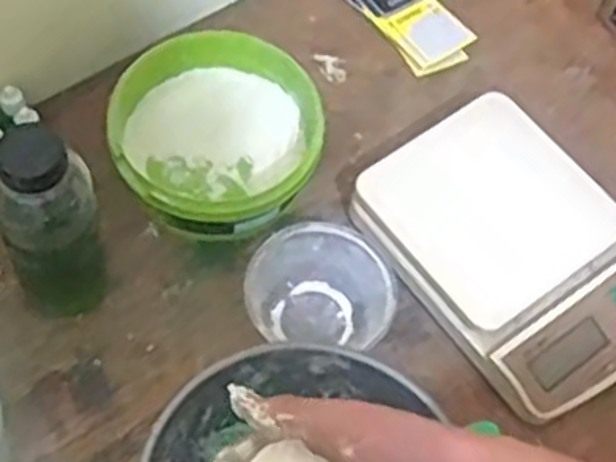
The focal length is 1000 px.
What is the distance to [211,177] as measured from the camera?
2.547ft

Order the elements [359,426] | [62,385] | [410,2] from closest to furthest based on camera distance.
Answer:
[359,426] → [62,385] → [410,2]

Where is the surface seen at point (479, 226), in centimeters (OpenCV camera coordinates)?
(12.5, -0.4, 74.3)

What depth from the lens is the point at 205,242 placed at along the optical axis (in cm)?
75.5

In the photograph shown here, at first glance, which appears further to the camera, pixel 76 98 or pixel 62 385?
pixel 76 98

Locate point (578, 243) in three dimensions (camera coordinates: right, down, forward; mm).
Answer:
(197, 9, 747)

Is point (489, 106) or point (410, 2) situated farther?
point (410, 2)

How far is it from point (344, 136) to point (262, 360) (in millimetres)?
249

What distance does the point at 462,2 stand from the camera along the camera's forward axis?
0.878m

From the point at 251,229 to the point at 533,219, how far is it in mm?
209

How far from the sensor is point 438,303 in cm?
72.6

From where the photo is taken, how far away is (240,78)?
807 millimetres

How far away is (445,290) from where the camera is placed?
72.1cm

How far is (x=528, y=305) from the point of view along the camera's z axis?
72.7cm

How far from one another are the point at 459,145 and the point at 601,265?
5.28 inches

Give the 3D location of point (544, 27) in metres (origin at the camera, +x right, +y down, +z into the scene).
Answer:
(0.203, -0.175, 0.878)

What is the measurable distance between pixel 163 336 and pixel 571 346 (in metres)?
0.290

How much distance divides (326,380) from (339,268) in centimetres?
11.8

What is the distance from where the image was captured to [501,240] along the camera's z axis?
0.743 m

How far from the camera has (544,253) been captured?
743 millimetres

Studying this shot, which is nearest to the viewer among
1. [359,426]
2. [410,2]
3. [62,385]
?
[359,426]

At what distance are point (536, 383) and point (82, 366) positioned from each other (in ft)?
1.040

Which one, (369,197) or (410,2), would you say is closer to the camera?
(369,197)
